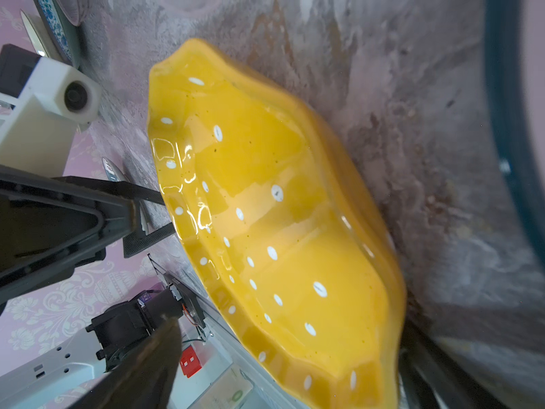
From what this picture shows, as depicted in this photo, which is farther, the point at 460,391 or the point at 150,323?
the point at 150,323

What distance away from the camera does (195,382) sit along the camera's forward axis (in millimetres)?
844

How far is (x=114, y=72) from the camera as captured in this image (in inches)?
9.88

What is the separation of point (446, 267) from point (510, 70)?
52 millimetres

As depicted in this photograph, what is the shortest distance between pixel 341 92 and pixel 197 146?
97 mm

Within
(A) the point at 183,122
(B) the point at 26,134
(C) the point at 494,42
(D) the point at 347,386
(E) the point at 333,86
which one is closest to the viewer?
(C) the point at 494,42

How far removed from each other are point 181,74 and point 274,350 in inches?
6.74

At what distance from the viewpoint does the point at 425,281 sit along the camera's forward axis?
0.078m

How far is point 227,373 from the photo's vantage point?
339 mm

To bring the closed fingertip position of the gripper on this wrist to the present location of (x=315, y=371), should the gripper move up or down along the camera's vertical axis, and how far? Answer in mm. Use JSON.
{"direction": "down", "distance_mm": 46}

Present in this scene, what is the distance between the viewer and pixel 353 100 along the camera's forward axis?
0.072m

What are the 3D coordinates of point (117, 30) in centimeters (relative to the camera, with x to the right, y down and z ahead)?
(-13.2, -13.9, 20.0)

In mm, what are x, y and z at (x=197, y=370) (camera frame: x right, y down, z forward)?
(-261, 547, 837)

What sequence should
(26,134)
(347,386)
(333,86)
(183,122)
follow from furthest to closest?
(26,134)
(183,122)
(347,386)
(333,86)

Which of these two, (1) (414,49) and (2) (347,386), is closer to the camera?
(1) (414,49)

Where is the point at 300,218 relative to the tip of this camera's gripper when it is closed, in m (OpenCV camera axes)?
(0.008, -0.043, 0.006)

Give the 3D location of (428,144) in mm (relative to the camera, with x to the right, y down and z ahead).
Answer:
(43, -16, 61)

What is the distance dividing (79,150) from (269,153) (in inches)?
30.33

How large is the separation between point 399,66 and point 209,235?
6.40 inches

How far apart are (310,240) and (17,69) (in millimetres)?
210

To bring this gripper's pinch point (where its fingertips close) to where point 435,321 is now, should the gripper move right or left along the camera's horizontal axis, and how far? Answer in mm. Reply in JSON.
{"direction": "right", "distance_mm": 55}

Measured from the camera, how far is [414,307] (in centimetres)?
8.5

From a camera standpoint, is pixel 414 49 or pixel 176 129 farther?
pixel 176 129

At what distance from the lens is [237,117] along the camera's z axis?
104mm

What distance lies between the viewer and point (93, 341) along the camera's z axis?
15.20 inches

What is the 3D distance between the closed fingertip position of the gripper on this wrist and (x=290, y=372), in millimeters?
80

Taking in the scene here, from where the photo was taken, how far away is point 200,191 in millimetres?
168
